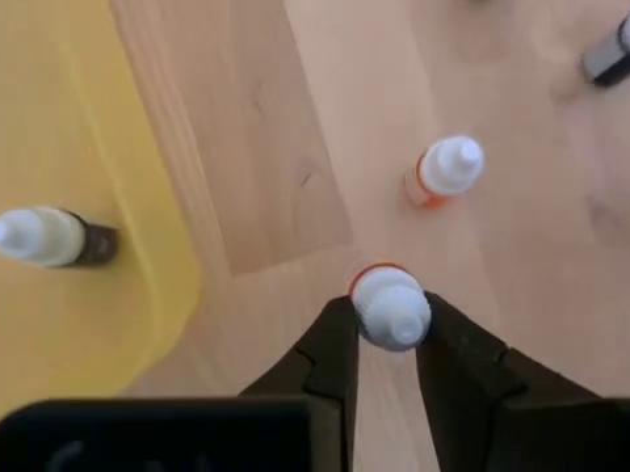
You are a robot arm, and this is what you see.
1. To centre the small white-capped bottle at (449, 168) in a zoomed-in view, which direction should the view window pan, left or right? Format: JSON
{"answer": "right"}
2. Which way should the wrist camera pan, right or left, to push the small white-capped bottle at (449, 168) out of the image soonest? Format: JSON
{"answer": "left"}
